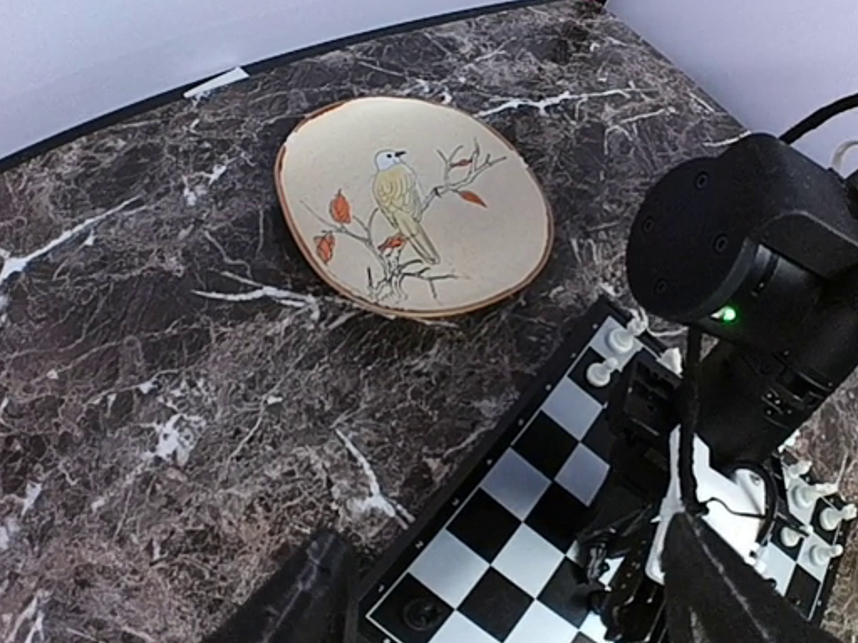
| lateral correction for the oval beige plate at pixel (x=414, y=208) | left |
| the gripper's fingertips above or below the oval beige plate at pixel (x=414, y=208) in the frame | below |
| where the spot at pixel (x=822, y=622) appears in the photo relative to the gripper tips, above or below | below |
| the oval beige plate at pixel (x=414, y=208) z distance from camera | 406mm |
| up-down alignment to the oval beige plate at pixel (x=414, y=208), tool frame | down 52mm |
